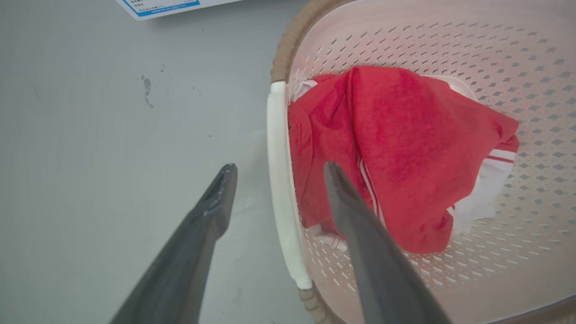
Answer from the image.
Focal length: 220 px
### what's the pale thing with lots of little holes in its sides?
a plastic laundry basket

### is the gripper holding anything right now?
no, its fingers are open and there's nothing between them that it's gripping.

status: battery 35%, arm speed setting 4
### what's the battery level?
35%

### How far is the basket at (450, 44) from me, looking through this camera, in cm?
About 23.9 cm from the camera.

### Distance of the point at (233, 91) from the lens, in cm?
It's 29.9 cm away.

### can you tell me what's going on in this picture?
two dark gripper fingers are over a pale plastic basket with red and white cloth in it, sitting on a plain grey surface.

